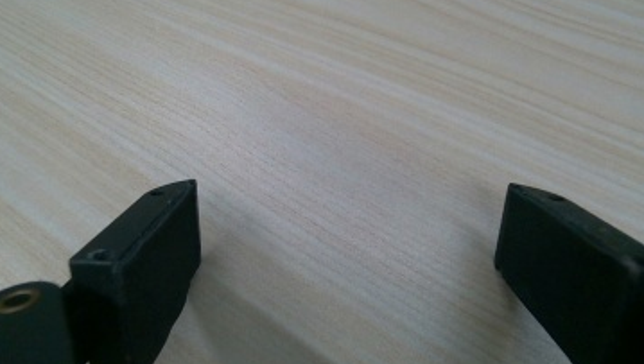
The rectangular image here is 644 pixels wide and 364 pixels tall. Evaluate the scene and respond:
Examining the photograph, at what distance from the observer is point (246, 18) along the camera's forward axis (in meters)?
0.147

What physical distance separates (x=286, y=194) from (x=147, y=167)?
0.043 m

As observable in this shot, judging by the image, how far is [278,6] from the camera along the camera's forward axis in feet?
0.495

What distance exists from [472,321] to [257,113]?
8.8 centimetres

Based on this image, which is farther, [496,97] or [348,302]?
[496,97]

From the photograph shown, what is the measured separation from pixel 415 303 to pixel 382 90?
7.0 centimetres

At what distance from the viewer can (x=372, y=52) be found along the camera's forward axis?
141 millimetres

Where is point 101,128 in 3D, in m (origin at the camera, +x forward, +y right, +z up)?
(0.124, -0.072, 0.017)

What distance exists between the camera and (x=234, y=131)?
12.4 cm

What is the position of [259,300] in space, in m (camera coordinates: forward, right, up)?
(0.102, -0.016, -0.031)

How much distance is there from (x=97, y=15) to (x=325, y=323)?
142mm

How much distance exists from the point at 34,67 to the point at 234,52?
0.234ft

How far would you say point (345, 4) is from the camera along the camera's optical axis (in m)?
0.153

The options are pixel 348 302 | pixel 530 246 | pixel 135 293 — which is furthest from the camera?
pixel 348 302

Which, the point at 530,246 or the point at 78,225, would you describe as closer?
the point at 530,246

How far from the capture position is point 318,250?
0.108 metres

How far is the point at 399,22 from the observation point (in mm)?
149

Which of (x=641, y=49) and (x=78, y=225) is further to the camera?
(x=641, y=49)

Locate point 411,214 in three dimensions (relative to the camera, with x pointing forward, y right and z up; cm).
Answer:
(11.4, 2.6, -0.9)

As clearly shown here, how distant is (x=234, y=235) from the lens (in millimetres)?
110

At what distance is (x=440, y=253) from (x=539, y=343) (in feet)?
0.103

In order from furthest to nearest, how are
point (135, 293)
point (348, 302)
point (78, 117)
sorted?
point (78, 117) > point (348, 302) > point (135, 293)

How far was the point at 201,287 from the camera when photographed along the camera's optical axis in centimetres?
10.3
